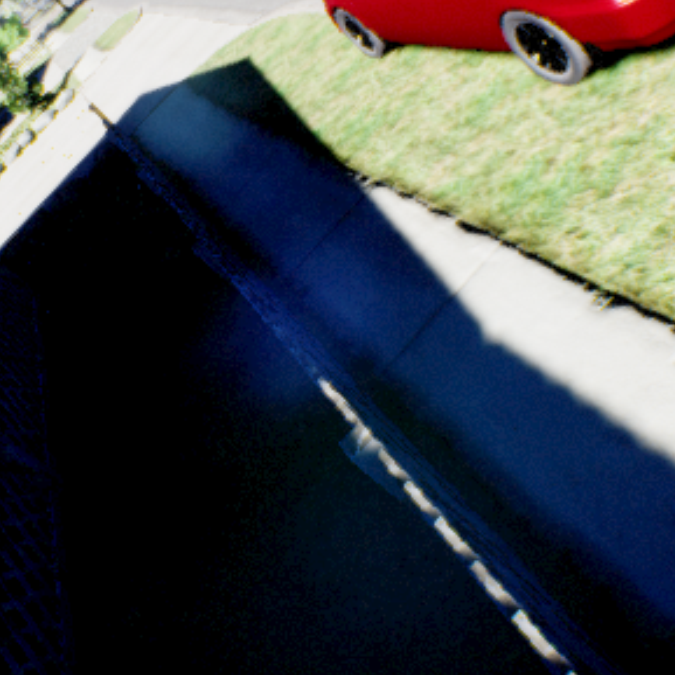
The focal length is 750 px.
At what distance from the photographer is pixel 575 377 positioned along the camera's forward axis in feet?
13.3

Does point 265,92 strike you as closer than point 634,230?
No

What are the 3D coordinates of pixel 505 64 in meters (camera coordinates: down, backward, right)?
(-2.31, -6.17, 1.39)

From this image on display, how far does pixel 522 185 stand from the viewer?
5155 mm

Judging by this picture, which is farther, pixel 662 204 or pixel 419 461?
pixel 662 204

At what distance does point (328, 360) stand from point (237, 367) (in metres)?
1.95

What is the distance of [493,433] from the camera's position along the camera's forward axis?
13.7 ft

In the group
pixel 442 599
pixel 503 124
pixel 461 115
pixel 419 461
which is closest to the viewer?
pixel 419 461

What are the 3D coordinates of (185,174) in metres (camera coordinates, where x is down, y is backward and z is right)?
(-2.27, -9.86, -2.09)

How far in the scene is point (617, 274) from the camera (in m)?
4.24

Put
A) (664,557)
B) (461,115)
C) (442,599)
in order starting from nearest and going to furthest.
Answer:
1. (664,557)
2. (442,599)
3. (461,115)

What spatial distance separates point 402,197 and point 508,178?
98 cm

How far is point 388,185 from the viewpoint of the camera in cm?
627

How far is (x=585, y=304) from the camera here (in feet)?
14.0

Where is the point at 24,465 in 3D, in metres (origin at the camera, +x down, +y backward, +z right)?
(1.14, -6.82, -2.88)

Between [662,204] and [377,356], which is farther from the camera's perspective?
[377,356]

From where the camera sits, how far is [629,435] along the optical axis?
371 centimetres

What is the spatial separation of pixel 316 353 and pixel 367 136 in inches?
134

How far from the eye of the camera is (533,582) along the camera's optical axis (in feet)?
10.7

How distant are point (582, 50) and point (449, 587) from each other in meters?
3.42

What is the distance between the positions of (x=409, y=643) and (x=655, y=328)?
6.30ft

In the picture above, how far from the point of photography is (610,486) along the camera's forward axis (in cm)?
364

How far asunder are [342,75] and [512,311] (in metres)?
4.76
